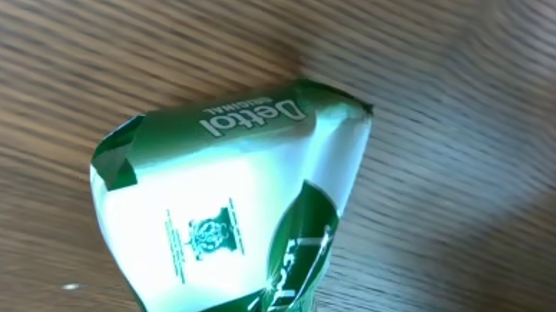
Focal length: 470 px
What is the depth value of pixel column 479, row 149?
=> 13.3 cm
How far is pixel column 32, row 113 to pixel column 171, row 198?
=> 5.5 cm
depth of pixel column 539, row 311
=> 17.2 cm
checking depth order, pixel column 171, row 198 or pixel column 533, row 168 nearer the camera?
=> pixel column 171, row 198
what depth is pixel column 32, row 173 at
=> 10.9 cm
